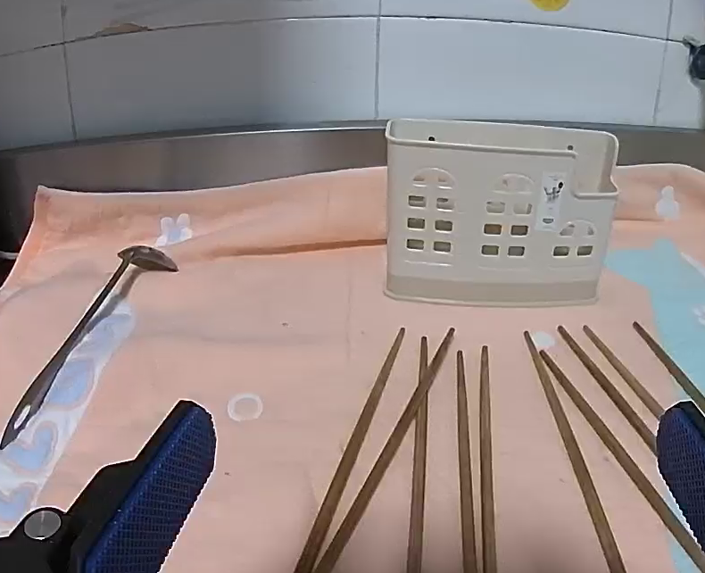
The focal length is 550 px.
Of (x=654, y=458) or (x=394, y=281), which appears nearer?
(x=654, y=458)

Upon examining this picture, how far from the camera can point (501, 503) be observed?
0.959ft

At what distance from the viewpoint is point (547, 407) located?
0.355 meters

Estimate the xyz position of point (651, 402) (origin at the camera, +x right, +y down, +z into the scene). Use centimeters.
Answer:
(21.0, 8.7, 34.4)

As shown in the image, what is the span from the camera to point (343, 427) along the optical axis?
35.1cm

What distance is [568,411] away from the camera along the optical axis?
1.151 ft

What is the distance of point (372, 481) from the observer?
1.022 feet

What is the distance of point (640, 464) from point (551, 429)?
6.4 cm

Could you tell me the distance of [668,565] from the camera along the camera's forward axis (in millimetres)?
239

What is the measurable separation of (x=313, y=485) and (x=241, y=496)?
4.4 cm

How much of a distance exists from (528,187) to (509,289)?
94 millimetres

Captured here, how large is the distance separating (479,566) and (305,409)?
157 millimetres

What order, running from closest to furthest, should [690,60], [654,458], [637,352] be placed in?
[654,458], [637,352], [690,60]

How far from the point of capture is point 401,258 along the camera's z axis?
45.8 centimetres

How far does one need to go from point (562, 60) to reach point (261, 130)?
32.4 cm

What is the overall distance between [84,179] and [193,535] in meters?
0.402

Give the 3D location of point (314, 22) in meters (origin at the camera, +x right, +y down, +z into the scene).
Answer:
(-0.043, -0.252, 0.488)

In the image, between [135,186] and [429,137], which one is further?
[135,186]

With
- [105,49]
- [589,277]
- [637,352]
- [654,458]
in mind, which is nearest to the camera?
[654,458]

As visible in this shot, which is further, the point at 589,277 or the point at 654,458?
the point at 589,277

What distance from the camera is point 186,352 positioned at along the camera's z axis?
40.4 cm

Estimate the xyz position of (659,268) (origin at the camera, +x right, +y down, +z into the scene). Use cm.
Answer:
(31.7, -1.6, 50.8)

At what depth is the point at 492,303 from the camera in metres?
0.462
